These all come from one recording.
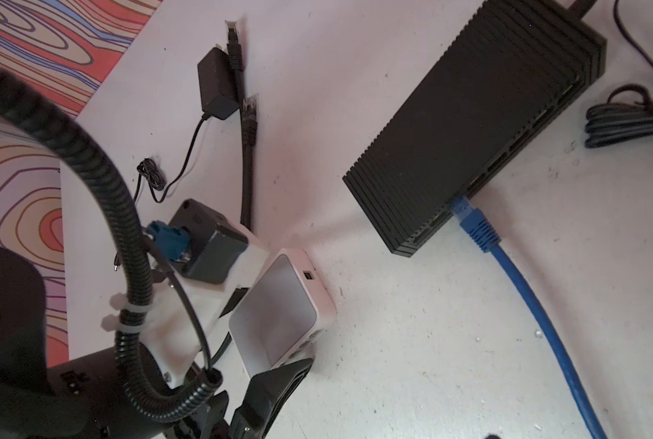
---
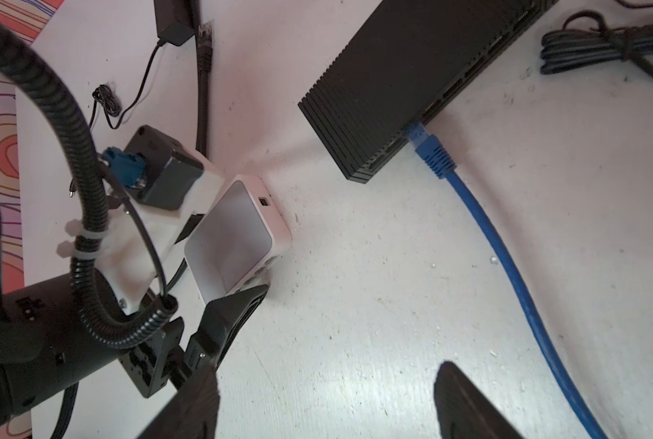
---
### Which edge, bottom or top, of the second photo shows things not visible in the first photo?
Bottom

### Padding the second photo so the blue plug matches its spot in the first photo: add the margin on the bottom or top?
Top

